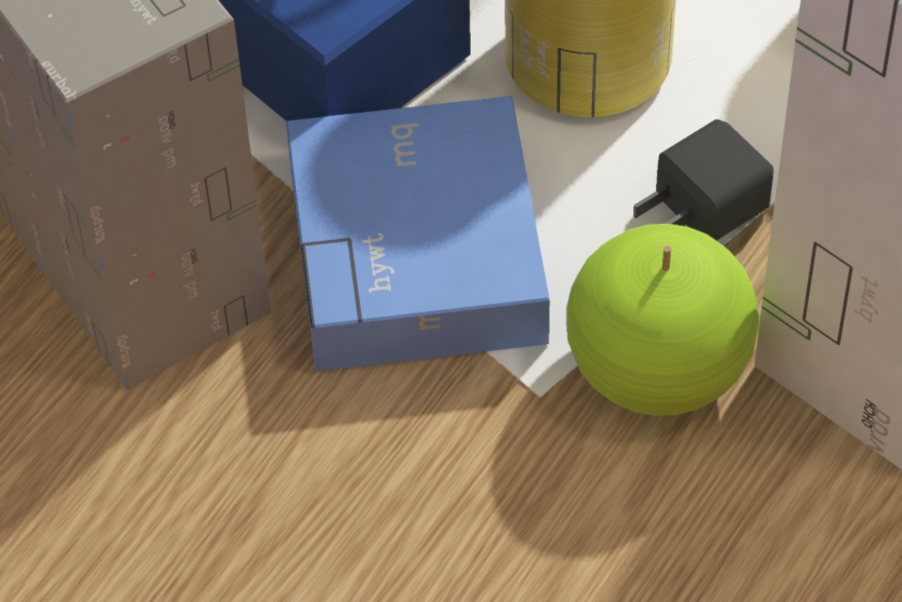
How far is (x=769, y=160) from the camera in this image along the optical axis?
97.5 cm

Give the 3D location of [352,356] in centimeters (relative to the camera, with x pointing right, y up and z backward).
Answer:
(-3.3, -1.9, -92.1)

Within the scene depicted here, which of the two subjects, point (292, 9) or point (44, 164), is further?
point (292, 9)

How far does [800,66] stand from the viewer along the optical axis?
2.605 feet

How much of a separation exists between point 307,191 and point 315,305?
4.8cm

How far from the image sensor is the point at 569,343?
2.946 feet

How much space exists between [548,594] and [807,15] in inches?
8.41

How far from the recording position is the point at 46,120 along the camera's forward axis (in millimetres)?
833

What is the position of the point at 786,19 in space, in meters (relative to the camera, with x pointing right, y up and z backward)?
(0.125, 0.105, -1.013)

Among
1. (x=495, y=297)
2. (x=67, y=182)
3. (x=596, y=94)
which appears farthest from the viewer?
(x=596, y=94)

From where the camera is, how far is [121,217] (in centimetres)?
85.4

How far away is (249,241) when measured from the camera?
0.903 meters

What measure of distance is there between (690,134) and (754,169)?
2.7 centimetres

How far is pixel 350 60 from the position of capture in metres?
0.945

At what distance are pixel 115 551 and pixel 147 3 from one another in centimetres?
18.5

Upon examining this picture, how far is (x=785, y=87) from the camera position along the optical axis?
3.262 feet

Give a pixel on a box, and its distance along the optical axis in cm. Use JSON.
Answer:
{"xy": [417, 233], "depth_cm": 92.5}
